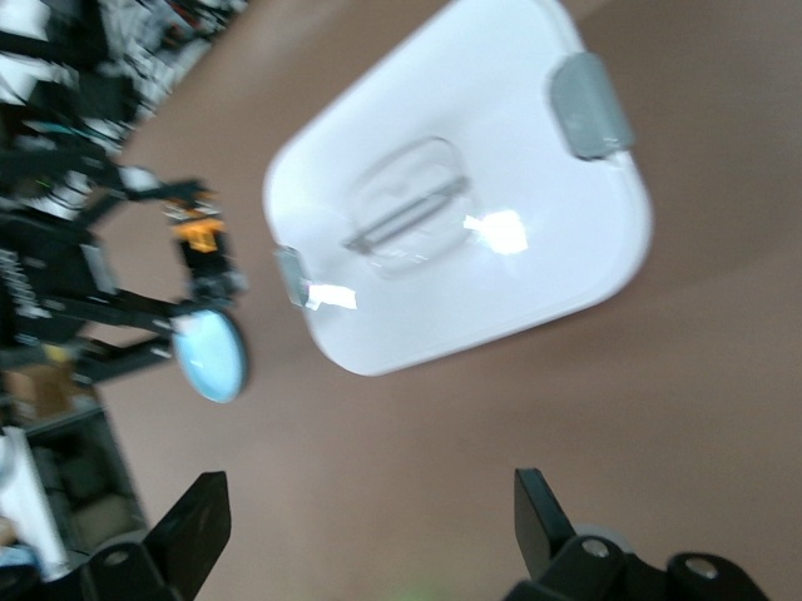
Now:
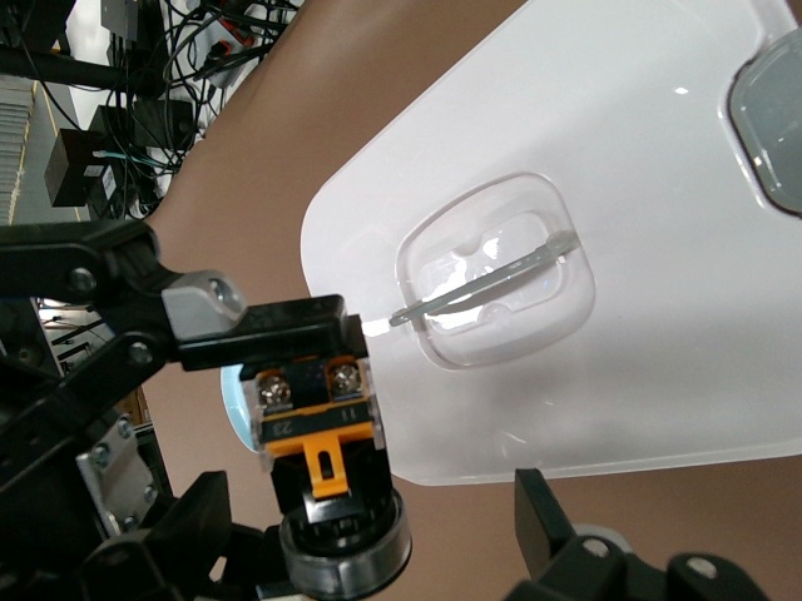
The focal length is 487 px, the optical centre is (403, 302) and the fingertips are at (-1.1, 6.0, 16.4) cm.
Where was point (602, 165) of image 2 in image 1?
[481, 131]
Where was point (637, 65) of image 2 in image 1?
[498, 66]
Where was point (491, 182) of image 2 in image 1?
[411, 143]
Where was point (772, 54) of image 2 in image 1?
[570, 66]
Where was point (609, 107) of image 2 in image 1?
[484, 93]
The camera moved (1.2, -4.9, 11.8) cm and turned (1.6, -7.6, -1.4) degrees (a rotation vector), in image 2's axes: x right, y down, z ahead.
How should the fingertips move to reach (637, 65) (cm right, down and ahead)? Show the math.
In image 1: (498, 66)
Lens distortion: small
Corrected for the turn = (498, 66) rotated by (-1.6, 7.6, 1.4) degrees = (571, 78)
Shift in x = 571 − 637 = -66 px
Pixels from centre = 571 − 403 = 168 px
Depth = (focal length × move right − pixels from centre × move ahead) / shift = (487 × 1.2 − 168 × 11.8) / (-66) = (584.4 − 1982.4) / (-66) = -1398 / (-66) = 21.2 cm
Right of the camera ≈ 10.3 cm
Down from the camera ≈ -10.5 cm
From the fingertips = (right, down, depth) − fingertips = (10.3, -10.5, 21.2) − (-1.1, 6.0, 16.4) = (11.4, -16.5, 4.8) cm
Between the fingers? no
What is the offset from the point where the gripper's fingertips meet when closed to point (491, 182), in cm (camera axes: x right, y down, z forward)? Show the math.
In image 1: (411, 143)
Lens distortion: small
Corrected for the turn = (411, 143) rotated by (-1.6, 7.6, 1.4) degrees = (480, 157)
Shift in y = 157 − 182 = -25 px
Pixels from centre = 157 − 302 = -145 px
Depth = (focal length × move down − pixels from centre × move ahead) / shift = (487 × (-4.9) − (-145) × 11.8) / (-25) = (-2386.3 − (-1711)) / (-25) = -675.3 / (-25) = 27.0 cm
Right of the camera = (x − centre x) × depth / focal length = (491 − 403) × 27.0 / 487 = 4.9 cm
Down from the camera = (y − centre y) × depth / focal length = (182 − 302) × 27.0 / 487 = -6.7 cm
From the fingertips = (right, down, depth) − fingertips = (4.9, -6.7, 27.0) − (-1.1, 6.0, 16.4) = (6.0, -12.7, 10.6) cm
Between the fingers? no
